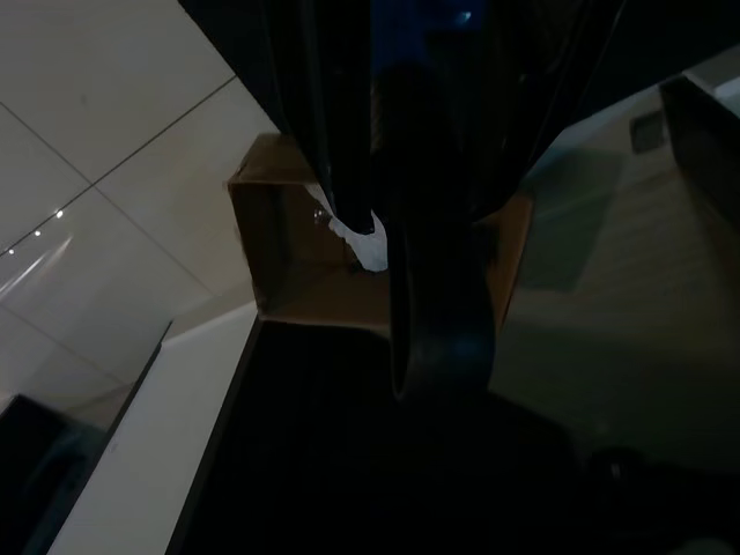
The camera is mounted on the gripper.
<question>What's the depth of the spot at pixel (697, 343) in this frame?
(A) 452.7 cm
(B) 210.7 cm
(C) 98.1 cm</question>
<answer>C</answer>
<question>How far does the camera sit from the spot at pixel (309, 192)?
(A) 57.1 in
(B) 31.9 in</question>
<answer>B</answer>
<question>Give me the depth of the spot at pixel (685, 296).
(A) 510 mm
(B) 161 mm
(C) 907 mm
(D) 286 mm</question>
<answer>C</answer>
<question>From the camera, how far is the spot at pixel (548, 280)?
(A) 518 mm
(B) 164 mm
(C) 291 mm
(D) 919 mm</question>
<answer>D</answer>
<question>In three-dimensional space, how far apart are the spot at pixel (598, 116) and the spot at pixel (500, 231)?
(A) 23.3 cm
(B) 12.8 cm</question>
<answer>A</answer>
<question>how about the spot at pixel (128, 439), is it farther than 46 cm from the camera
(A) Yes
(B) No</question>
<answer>A</answer>
